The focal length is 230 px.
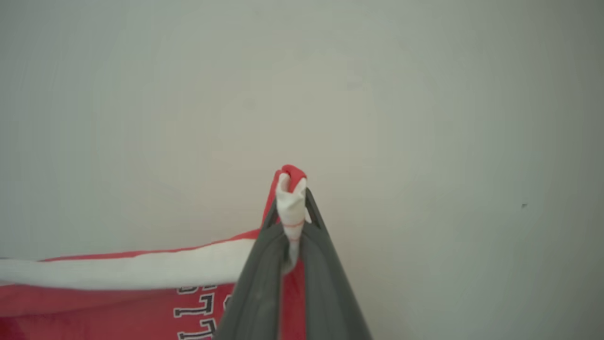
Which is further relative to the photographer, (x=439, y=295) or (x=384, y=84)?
(x=439, y=295)

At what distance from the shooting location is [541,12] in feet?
0.795

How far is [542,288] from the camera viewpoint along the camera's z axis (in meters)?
0.274

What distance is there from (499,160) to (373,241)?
0.172 metres

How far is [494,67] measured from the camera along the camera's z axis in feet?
0.852

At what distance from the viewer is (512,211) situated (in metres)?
0.260

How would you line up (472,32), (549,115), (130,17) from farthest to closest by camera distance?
(130,17) > (472,32) > (549,115)

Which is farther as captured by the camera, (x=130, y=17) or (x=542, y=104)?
(x=130, y=17)

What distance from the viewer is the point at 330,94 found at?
0.984 ft

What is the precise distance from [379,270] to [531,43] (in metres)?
0.331

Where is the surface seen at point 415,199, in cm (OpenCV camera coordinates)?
(13.8, 1.5, 28.4)

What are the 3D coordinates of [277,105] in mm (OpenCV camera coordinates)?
(-36, -113, 315)

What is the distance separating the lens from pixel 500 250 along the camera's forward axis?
27.3 cm

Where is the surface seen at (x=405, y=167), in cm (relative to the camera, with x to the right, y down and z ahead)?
(12.4, -2.4, 28.0)

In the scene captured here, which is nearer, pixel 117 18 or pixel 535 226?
pixel 535 226

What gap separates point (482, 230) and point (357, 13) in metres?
0.305

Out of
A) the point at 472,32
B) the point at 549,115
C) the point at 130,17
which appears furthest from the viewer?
the point at 130,17

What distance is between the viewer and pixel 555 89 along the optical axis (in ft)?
0.795

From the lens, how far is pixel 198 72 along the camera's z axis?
314mm

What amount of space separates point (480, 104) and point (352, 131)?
0.145 meters

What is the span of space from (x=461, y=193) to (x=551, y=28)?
0.691 feet

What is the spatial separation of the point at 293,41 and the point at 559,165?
34.0 centimetres

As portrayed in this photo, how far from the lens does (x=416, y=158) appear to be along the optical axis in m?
0.273
